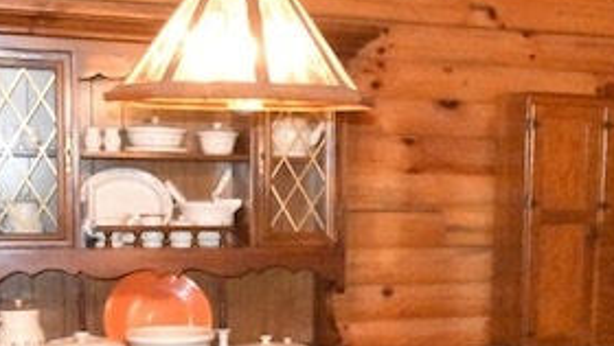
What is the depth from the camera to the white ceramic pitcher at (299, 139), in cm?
350.4
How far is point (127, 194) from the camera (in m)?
3.451
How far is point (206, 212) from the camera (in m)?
3.451
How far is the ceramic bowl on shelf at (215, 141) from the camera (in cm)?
342.8
